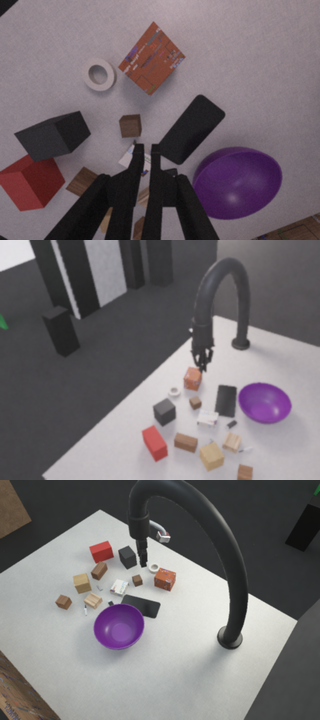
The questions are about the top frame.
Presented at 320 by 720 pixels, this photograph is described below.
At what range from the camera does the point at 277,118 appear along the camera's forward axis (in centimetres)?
28.0

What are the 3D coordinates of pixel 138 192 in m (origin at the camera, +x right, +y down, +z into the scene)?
(-0.055, 0.190, 0.335)

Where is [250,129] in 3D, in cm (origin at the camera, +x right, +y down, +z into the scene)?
(20.2, 2.1, 28.6)

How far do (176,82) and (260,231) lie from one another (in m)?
0.54

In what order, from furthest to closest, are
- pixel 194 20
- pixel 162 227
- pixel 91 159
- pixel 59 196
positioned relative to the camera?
pixel 162 227 > pixel 59 196 > pixel 91 159 > pixel 194 20

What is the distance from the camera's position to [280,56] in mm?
237

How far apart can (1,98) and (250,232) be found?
73.1cm

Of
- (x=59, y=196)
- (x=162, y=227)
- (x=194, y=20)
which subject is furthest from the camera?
(x=162, y=227)

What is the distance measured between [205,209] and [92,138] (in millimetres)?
295

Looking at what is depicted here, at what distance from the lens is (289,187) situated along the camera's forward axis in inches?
13.79

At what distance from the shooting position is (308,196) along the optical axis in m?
0.37

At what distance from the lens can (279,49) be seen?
234mm

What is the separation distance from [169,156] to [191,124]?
0.09m

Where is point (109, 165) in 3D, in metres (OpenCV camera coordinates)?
(-0.120, 0.108, 0.303)

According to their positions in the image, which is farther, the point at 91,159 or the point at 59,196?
the point at 59,196

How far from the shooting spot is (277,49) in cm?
23.4

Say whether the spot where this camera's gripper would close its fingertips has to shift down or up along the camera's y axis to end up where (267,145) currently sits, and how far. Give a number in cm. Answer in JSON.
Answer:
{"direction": "down", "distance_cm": 2.7}

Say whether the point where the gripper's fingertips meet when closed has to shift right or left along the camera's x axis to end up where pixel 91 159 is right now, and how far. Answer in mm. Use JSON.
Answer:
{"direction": "left", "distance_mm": 146}

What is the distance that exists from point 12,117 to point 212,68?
403mm

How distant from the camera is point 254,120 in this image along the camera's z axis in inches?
10.99

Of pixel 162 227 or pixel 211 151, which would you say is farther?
pixel 162 227

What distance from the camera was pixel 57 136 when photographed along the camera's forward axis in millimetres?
196

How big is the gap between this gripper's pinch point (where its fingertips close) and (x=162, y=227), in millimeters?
390

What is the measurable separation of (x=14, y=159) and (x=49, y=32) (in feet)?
0.93

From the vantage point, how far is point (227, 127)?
0.926 feet

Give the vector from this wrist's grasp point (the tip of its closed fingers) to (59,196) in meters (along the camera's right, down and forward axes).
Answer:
(-0.245, 0.163, 0.205)
